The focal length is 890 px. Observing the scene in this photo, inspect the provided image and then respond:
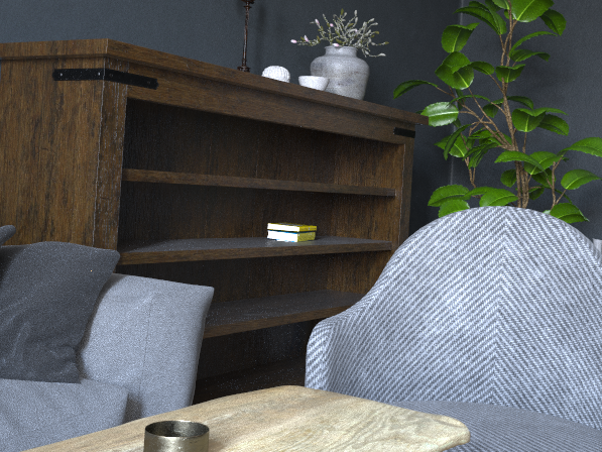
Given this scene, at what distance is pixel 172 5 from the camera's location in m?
3.15

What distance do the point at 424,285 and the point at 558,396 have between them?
34 cm

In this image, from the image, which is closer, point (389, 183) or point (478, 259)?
point (478, 259)

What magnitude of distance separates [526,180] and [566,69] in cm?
133

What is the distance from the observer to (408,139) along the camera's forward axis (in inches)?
151

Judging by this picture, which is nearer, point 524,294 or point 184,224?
point 524,294

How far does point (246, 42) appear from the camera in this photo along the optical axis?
3290 millimetres

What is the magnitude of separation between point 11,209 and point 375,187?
5.26 ft

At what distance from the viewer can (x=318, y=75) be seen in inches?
140

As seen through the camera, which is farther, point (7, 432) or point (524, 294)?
point (524, 294)

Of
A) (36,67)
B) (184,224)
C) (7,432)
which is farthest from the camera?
(184,224)

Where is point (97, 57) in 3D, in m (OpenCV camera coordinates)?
(-0.53, -0.44, 2.35)

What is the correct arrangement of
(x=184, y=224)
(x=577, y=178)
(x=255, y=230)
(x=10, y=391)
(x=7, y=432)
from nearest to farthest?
1. (x=7, y=432)
2. (x=10, y=391)
3. (x=184, y=224)
4. (x=255, y=230)
5. (x=577, y=178)

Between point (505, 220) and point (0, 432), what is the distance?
41.4 inches

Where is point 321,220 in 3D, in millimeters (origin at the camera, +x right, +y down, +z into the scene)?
(91, -26, 3999)

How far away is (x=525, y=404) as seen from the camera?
5.94ft

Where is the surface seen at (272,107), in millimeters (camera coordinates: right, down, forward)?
(-94, -395, 2968)

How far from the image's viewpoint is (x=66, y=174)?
2409mm

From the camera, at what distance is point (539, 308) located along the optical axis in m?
1.80

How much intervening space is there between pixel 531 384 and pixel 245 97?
4.66 feet

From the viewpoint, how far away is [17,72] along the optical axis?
2.51m

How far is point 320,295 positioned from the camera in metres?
3.84

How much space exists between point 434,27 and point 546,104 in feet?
2.50
